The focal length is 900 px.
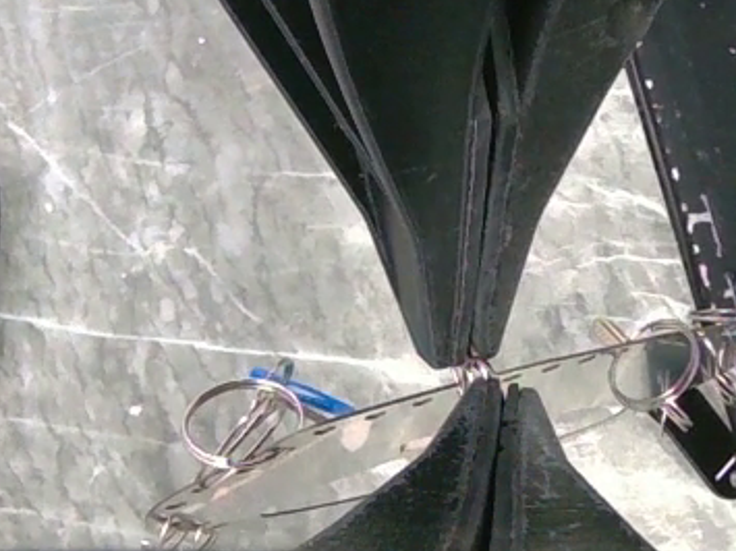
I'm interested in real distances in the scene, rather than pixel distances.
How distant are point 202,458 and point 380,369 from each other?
0.241ft

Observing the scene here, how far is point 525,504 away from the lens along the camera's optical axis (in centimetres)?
9.1

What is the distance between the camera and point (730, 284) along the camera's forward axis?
0.324 m

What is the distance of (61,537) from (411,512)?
315mm

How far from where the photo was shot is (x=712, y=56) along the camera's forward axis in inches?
13.67

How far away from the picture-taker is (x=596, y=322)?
33.5 cm

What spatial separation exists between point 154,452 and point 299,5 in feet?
0.897

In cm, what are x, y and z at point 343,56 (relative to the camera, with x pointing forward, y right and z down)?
(9.4, -0.2, -2.2)

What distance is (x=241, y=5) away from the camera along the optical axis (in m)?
0.148

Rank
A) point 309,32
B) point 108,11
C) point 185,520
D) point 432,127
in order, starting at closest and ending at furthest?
point 432,127 → point 309,32 → point 185,520 → point 108,11

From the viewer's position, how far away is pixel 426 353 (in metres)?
0.161

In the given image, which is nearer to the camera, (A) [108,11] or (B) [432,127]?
(B) [432,127]

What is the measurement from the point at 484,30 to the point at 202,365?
0.297 metres

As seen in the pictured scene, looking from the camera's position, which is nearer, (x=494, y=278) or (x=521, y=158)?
(x=521, y=158)

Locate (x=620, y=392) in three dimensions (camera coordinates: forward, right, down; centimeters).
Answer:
(32.4, 9.5, 4.4)

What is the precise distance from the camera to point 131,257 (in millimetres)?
396

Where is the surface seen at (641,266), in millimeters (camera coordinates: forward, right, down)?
(336, 106, -4)

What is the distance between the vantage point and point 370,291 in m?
0.364

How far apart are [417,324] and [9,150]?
1.055ft

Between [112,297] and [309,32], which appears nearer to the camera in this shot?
[309,32]

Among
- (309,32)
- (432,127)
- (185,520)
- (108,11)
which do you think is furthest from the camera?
(108,11)

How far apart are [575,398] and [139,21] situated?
0.843ft

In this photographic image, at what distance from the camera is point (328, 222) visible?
376mm
